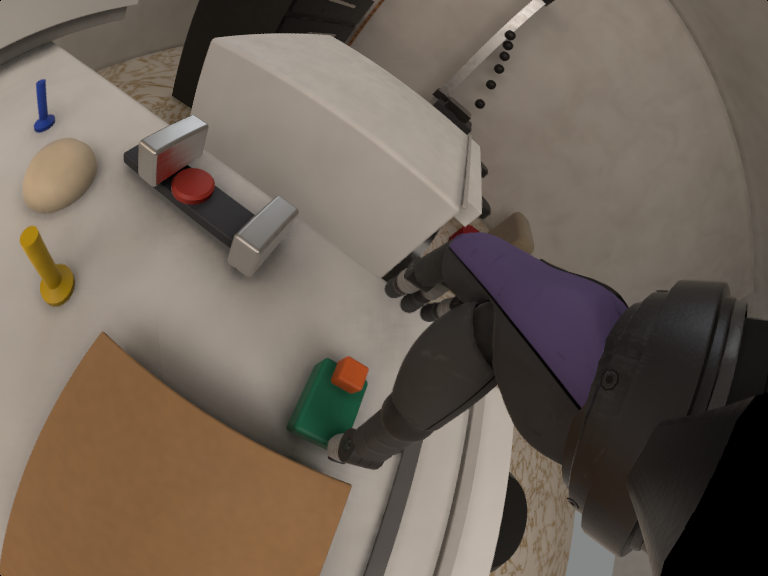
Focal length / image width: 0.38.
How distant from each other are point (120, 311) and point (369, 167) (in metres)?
0.525

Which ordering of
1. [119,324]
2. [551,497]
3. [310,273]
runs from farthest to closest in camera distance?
1. [551,497]
2. [310,273]
3. [119,324]

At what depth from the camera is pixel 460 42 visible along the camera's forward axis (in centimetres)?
163.6

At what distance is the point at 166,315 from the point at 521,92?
2.608 m

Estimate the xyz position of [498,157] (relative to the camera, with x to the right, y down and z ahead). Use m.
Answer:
(1.017, -1.159, 2.251)

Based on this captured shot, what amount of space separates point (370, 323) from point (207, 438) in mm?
144

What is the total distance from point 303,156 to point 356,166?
12.5 centimetres

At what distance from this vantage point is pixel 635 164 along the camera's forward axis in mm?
1760

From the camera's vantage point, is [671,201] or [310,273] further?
[671,201]

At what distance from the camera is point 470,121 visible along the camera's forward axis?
2103 millimetres

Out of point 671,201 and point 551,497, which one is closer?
point 551,497

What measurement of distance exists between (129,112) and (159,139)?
0.433 ft

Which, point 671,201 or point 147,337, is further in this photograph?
point 671,201

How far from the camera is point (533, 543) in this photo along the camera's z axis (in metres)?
1.212

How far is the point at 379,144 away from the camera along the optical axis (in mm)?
515

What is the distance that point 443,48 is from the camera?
67.35 inches

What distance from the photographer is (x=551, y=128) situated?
1.897 metres

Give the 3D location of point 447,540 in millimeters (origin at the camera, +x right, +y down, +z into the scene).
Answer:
(47, 188, 153)

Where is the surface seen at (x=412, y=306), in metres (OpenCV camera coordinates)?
(0.020, 0.013, 0.206)

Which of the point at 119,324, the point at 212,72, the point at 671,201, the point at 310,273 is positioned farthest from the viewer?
the point at 671,201

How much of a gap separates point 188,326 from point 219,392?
4.2 centimetres

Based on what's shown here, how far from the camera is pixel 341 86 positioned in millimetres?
560

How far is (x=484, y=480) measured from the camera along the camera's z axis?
0.693ft
